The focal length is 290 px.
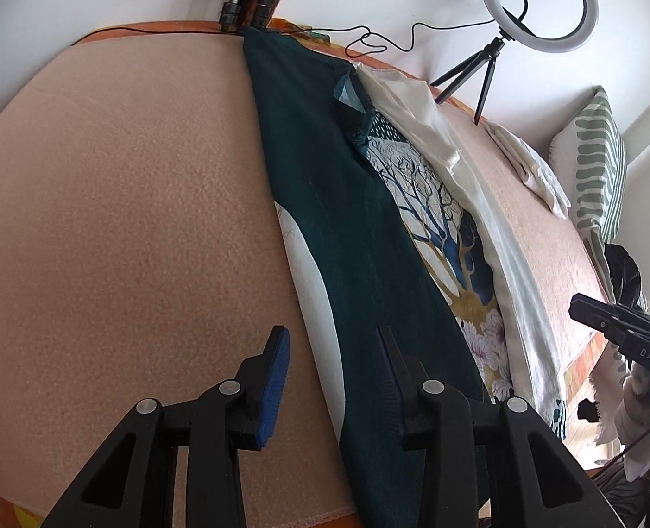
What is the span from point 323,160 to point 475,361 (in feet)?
0.591

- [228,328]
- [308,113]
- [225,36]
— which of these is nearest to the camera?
[228,328]

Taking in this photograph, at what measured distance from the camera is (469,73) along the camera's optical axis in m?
0.396

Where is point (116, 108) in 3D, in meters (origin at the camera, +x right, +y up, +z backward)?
(-0.178, 0.131, -0.167)

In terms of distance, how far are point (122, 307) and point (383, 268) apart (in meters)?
0.149

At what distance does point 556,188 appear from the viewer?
497mm

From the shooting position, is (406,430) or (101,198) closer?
(406,430)

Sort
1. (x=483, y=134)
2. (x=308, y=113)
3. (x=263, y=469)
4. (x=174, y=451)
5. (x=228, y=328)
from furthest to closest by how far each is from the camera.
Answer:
(x=483, y=134), (x=308, y=113), (x=228, y=328), (x=263, y=469), (x=174, y=451)

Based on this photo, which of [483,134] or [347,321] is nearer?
[347,321]

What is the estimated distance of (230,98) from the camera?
215mm

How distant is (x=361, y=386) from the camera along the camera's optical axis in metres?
0.130

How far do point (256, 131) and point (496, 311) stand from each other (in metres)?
0.245

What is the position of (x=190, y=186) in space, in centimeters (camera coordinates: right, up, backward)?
(-8.3, 4.7, -15.8)

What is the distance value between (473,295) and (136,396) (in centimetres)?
22.9

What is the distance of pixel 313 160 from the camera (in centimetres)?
19.4

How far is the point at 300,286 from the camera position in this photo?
146 mm

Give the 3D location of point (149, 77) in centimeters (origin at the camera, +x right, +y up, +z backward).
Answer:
(-17.7, 18.5, -19.8)

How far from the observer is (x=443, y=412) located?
64mm

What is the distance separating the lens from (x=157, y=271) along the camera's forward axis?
127 millimetres

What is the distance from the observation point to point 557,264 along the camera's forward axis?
13.30 inches

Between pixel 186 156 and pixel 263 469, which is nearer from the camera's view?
pixel 263 469

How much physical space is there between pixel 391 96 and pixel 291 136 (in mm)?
178

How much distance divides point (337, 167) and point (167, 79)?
197mm
